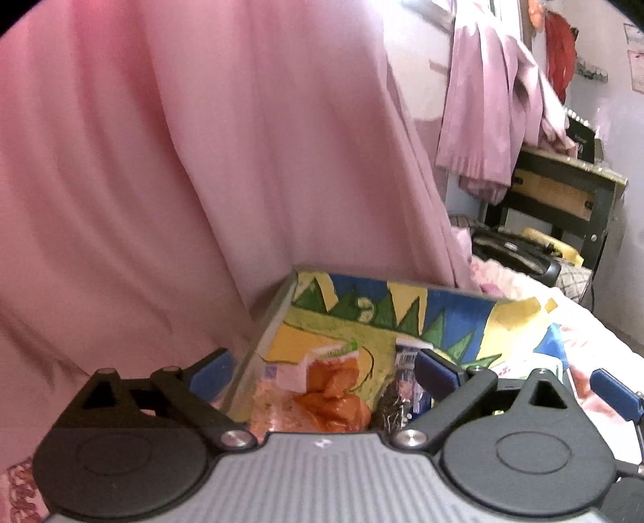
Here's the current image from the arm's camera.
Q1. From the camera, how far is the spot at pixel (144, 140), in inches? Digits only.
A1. 9.6

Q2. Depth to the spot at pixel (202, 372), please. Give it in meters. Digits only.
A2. 0.107

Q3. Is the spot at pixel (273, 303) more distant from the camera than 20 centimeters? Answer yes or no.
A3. Yes.

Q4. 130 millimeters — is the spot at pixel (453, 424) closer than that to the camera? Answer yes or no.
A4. Yes.

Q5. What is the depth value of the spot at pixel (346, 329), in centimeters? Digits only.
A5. 36.2

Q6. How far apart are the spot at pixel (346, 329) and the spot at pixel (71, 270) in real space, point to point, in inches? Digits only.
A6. 12.7

